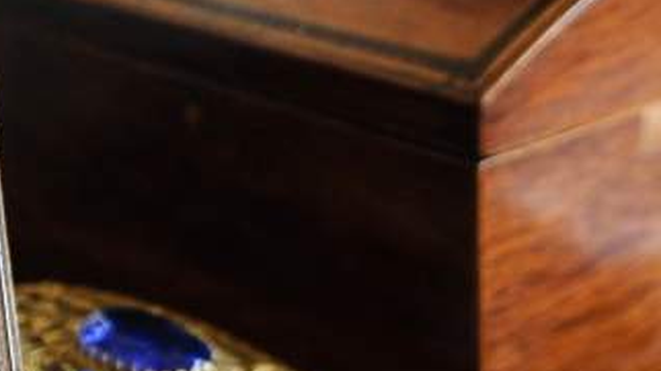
The image puts the blue gemstone on brush at a depth of 26.7 inches.
